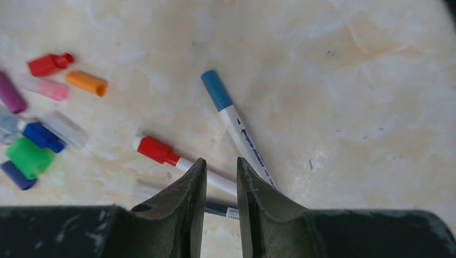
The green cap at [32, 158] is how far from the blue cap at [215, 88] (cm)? ~17.3 cm
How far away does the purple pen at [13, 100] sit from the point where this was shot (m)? ~0.200 m
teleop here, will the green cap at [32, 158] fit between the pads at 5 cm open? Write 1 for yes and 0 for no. 1
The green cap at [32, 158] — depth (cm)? ~20.0 cm
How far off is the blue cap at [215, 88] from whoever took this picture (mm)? ~174 mm
